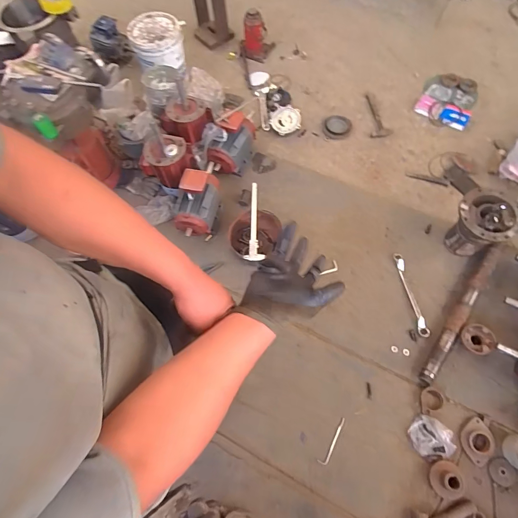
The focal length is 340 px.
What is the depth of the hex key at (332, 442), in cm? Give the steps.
Edges: (345, 420), (320, 464)
Real span parallel to the image plane ~ 19.3 cm
Span in the image = sqrt((345 - 320)**2 + (464 - 420)**2) = 51 px
Depth = focal length * real span / span in the image = 340 * 19.3 / 51 = 128.7 cm
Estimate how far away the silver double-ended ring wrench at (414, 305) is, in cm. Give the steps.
Edges: (393, 254), (424, 338)
Real span parallel to the image plane ~ 38.7 cm
Span in the image = sqrt((424 - 393)**2 + (338 - 254)**2) = 90 px
Depth = focal length * real span / span in the image = 340 * 38.7 / 90 = 146.2 cm
